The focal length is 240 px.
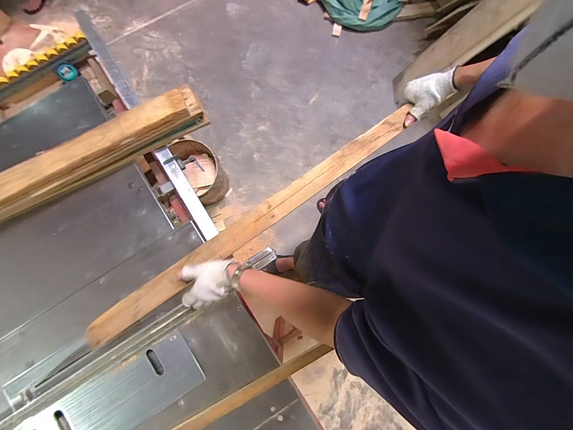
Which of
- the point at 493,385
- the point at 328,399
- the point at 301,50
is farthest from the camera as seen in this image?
the point at 301,50

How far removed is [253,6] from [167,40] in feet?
1.830

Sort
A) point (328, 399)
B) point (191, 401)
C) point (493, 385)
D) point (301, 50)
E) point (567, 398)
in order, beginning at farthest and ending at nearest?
point (301, 50), point (328, 399), point (191, 401), point (493, 385), point (567, 398)

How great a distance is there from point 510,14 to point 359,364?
52.08 inches

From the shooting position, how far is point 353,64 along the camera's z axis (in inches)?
55.78

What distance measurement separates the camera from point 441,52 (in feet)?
3.701

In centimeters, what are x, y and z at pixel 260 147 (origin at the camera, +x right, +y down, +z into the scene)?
(-15.2, -39.5, 143.2)

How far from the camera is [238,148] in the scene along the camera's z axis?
1426 millimetres

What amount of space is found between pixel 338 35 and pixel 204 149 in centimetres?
102.7

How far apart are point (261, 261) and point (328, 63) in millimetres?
1289

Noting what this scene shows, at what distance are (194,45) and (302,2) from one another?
69.0cm

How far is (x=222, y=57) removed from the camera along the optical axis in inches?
57.87

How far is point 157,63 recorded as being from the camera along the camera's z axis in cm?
149.9

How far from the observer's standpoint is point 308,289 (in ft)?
1.483

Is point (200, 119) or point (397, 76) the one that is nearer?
point (200, 119)

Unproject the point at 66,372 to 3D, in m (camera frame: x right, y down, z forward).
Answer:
(-0.588, 0.421, 0.654)

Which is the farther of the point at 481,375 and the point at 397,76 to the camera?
the point at 397,76

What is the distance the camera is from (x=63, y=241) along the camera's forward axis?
707 mm

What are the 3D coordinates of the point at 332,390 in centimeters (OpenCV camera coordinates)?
(25.1, 95.0, 132.6)

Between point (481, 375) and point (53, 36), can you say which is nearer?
point (481, 375)

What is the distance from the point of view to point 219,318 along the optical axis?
27.11 inches

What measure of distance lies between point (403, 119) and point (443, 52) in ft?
2.767

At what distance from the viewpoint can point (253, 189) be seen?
4.645 feet
